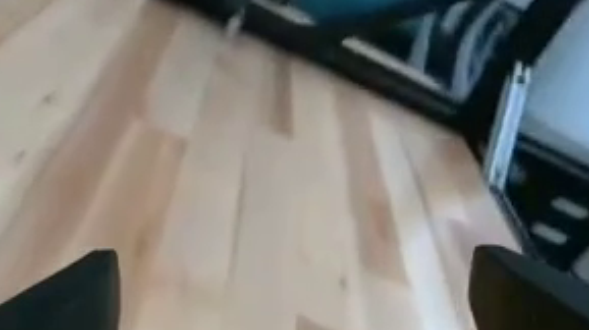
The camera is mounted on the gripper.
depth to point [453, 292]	497 mm
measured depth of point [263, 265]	407 mm
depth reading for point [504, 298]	97 mm
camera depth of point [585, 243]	911 mm
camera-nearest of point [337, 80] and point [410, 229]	Point [410, 229]
